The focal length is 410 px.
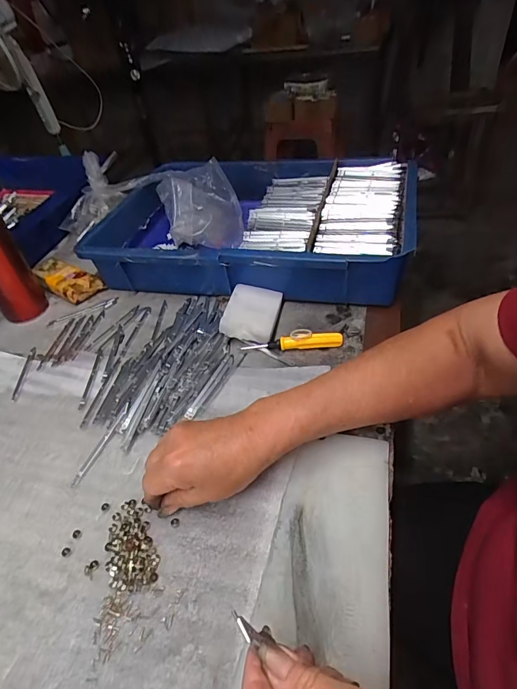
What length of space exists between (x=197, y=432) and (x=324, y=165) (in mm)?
476

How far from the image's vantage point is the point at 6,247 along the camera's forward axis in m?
0.501

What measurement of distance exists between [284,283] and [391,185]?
216mm

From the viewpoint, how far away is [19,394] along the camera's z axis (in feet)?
1.482

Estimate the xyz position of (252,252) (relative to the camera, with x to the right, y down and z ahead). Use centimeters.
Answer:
(-0.6, -10.6, 46.8)

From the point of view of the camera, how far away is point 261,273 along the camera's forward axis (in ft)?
1.581

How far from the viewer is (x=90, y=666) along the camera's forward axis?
0.271 meters

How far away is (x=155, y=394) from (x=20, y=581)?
0.609 feet

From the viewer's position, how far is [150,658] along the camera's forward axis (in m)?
0.271

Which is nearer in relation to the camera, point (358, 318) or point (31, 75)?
point (358, 318)

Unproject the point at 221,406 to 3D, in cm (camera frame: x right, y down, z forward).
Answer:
(-3.7, 6.4, 41.6)

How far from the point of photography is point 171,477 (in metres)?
0.293

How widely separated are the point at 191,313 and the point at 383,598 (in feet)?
1.202

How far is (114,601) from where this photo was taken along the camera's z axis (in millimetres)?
296

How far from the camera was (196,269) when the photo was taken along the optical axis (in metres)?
0.498

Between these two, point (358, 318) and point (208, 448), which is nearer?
point (208, 448)

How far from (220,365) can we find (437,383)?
22.3 centimetres

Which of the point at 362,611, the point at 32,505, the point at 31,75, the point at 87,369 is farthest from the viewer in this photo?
the point at 31,75

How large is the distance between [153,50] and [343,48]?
75.2 centimetres

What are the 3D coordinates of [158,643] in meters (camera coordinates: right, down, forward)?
(-0.068, 0.203, 0.276)

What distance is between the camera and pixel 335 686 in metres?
0.196

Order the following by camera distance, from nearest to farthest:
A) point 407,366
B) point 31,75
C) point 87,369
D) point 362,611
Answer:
1. point 362,611
2. point 407,366
3. point 87,369
4. point 31,75

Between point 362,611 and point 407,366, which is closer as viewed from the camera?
point 362,611
